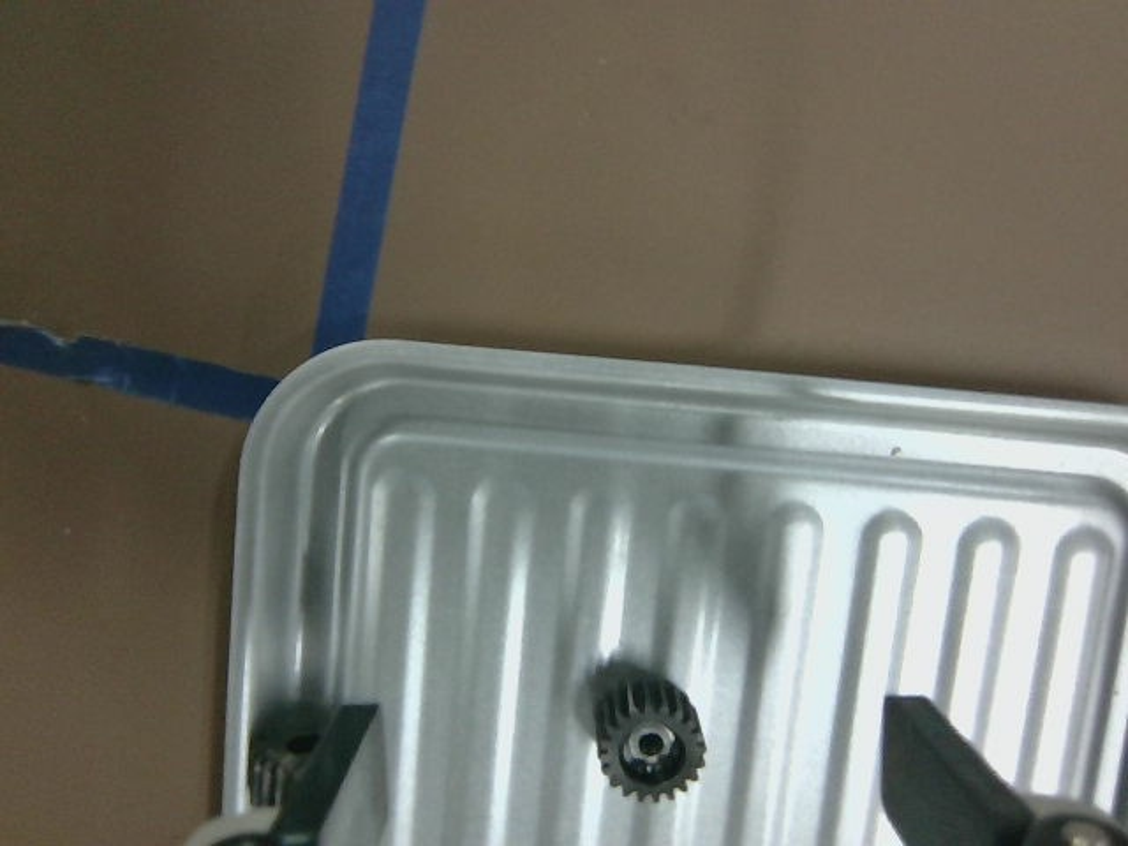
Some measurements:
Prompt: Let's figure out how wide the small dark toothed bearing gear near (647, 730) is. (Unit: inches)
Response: around 0.8 in

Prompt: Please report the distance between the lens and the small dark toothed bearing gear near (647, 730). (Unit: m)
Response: around 0.165 m

